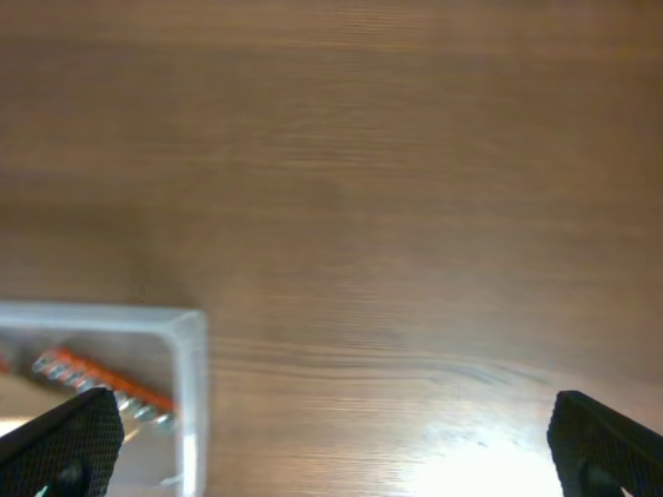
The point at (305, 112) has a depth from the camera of 14.5 in.
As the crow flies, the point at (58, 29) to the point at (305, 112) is 8.3 in.
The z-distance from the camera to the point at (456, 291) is 15.0 in.
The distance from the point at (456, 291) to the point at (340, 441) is 6.4 in.
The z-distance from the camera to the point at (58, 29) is 14.1 in.
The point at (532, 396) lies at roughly 15.3 in from the camera.
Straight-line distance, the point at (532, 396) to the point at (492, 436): 1.9 in.
